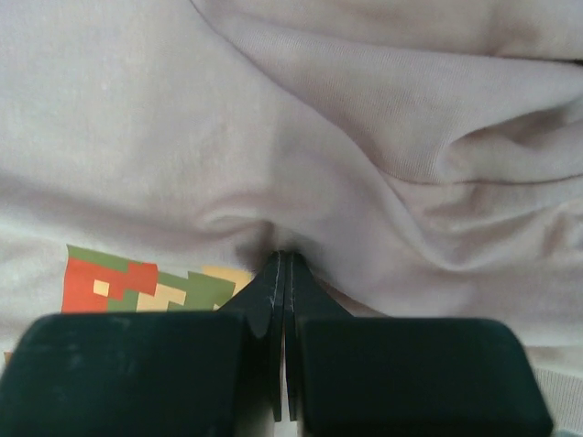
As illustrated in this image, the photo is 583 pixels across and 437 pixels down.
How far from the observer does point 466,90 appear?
11.3cm

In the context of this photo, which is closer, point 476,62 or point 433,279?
point 476,62

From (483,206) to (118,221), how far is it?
138mm

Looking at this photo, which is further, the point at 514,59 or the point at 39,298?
the point at 39,298

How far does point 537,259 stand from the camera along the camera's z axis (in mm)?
128

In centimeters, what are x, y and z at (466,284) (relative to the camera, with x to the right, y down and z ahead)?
(6.5, 2.4, 13.2)

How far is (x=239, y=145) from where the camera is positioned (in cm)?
13.1

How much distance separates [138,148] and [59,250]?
62 mm

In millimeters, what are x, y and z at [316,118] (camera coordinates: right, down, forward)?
(9, -35, 124)

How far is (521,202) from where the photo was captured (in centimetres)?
12.0

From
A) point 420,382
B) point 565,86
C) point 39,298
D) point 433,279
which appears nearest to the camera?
point 420,382

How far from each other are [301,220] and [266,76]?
0.169 feet

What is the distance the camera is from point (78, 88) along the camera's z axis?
0.139 m

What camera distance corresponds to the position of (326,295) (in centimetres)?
9.6

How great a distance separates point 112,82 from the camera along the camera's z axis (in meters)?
0.137

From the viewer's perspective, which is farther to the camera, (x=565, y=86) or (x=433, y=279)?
(x=433, y=279)

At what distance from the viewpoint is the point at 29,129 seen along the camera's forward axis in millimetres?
143

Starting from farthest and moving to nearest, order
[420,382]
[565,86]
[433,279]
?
1. [433,279]
2. [565,86]
3. [420,382]

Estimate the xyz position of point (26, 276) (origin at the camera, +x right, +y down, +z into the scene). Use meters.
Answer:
(-0.119, 0.026, 0.160)

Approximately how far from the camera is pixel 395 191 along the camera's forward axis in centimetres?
13.0

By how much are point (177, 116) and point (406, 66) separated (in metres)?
0.083

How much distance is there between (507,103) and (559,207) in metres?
0.043

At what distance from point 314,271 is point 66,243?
0.355ft
